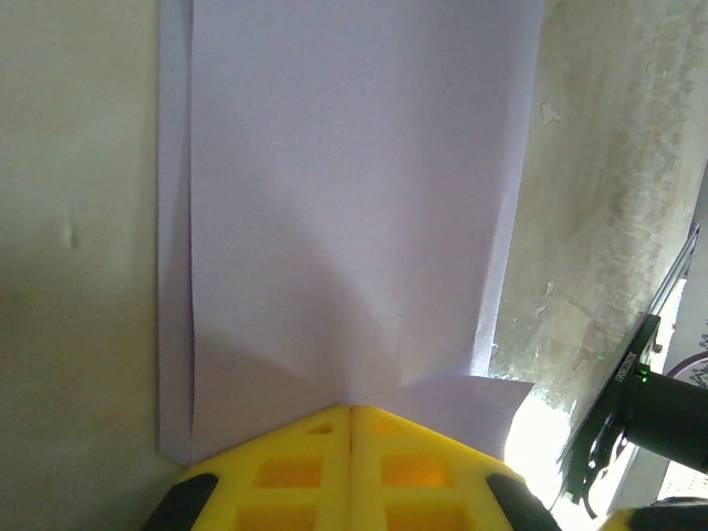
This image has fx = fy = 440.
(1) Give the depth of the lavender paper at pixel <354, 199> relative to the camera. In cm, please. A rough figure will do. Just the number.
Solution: 8
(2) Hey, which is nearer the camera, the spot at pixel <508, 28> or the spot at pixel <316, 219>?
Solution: spot at pixel <316, 219>
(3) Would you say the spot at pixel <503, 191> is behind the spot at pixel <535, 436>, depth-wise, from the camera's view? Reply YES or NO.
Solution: NO
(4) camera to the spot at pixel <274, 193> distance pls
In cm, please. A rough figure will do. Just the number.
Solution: 7
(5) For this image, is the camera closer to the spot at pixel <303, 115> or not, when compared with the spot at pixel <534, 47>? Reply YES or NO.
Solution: YES
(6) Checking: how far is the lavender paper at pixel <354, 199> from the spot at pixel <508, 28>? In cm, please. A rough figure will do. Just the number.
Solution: 6
